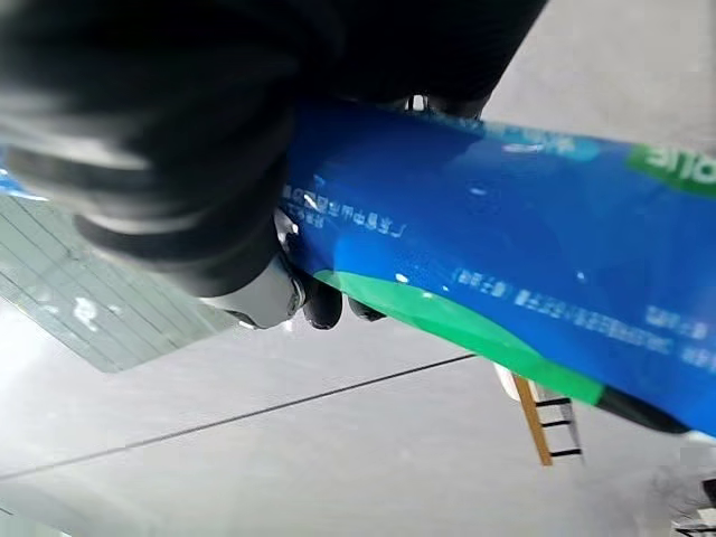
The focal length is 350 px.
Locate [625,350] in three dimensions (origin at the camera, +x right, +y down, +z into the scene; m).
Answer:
(0.054, 0.013, 0.068)

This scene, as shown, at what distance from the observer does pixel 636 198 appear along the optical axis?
0.221 feet

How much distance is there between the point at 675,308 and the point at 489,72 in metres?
0.068

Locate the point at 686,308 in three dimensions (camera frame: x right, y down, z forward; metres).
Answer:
(0.061, 0.004, 0.063)

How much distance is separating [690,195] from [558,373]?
41 millimetres

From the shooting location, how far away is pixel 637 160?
7.0 centimetres

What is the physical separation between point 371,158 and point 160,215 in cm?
5.0

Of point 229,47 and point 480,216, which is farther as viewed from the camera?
point 480,216

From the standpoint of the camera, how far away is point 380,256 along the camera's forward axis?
0.288 ft

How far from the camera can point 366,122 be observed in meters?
0.093

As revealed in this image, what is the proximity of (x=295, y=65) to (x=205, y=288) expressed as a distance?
0.165ft

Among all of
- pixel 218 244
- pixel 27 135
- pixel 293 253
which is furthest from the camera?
pixel 293 253

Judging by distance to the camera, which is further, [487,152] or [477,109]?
[477,109]

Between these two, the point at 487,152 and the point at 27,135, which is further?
the point at 487,152

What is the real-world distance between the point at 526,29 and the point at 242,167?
7.0 centimetres

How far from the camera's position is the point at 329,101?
0.097 m

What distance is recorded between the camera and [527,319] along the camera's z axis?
0.076 meters

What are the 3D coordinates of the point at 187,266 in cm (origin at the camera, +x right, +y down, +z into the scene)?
(-3.2, -0.4, 7.4)

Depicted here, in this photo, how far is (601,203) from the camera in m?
0.069

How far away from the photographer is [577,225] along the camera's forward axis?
0.071 meters

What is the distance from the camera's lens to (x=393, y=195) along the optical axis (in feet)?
0.276

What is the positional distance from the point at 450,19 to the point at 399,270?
0.056m

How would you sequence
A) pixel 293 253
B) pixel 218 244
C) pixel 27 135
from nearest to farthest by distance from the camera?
pixel 27 135 < pixel 218 244 < pixel 293 253
